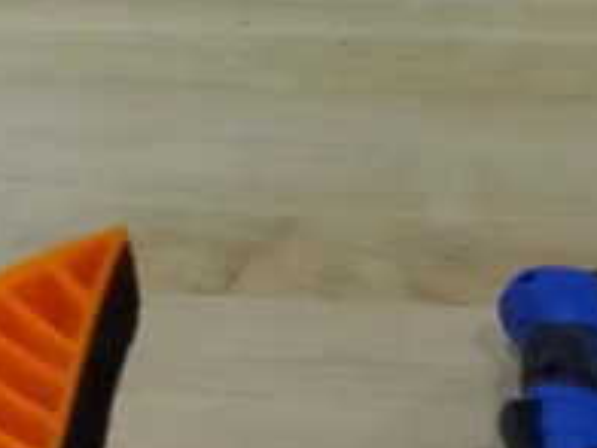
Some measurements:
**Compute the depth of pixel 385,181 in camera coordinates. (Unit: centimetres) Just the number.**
45.7

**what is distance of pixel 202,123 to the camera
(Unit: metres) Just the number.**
0.498

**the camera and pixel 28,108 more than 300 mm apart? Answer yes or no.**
yes

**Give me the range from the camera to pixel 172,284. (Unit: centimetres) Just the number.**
41.9

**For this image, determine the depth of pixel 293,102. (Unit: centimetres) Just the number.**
50.6

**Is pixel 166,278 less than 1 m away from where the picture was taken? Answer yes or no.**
yes

